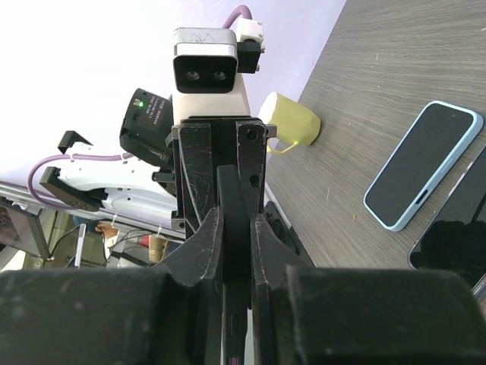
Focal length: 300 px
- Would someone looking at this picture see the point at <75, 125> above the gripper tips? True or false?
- True
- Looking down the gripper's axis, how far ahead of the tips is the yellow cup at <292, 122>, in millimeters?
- About 366 millimeters
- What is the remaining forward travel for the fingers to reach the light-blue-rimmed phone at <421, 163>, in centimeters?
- About 14.6 centimeters
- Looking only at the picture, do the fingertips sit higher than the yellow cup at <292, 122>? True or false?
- False
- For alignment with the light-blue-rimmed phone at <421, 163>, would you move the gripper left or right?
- Right
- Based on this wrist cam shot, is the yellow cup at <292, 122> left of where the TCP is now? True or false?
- False
